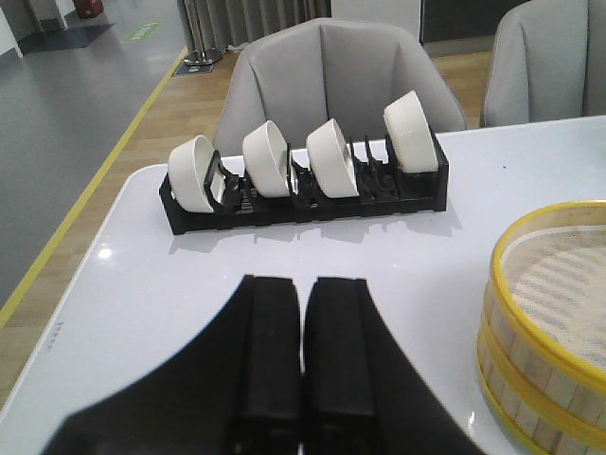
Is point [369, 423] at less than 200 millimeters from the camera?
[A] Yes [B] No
[A] Yes
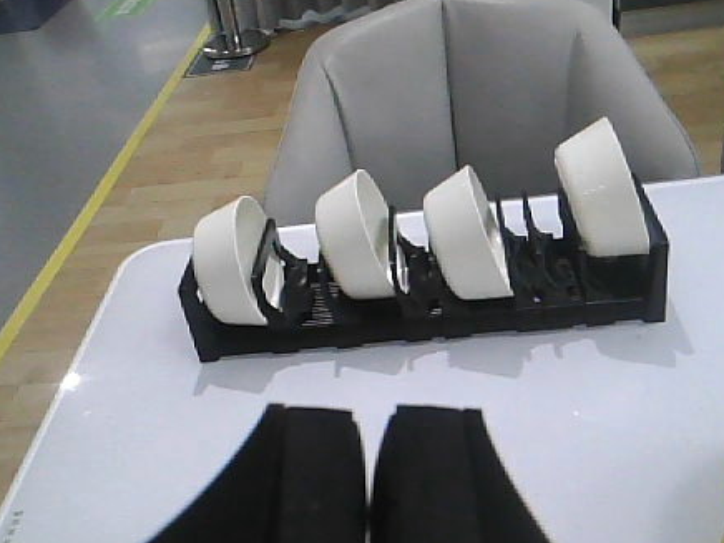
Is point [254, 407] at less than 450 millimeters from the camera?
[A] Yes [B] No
[B] No
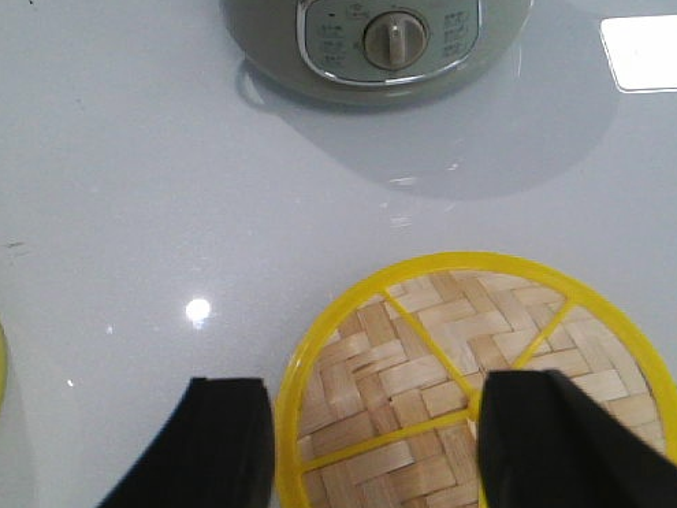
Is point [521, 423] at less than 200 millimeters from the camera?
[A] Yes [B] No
[A] Yes
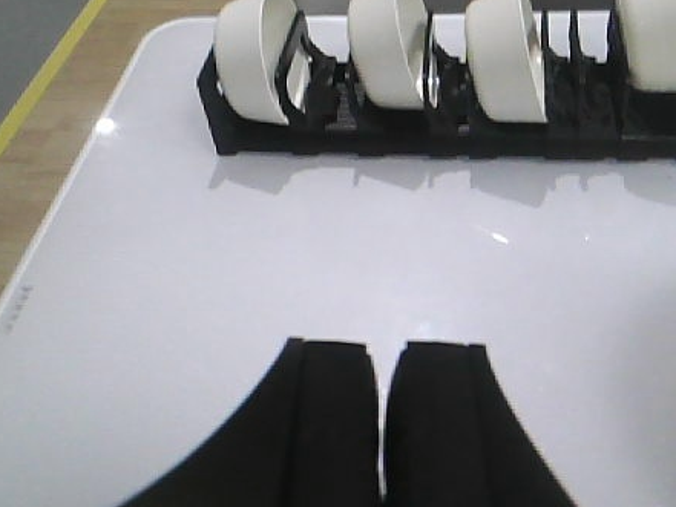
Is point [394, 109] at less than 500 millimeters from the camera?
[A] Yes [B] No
[B] No
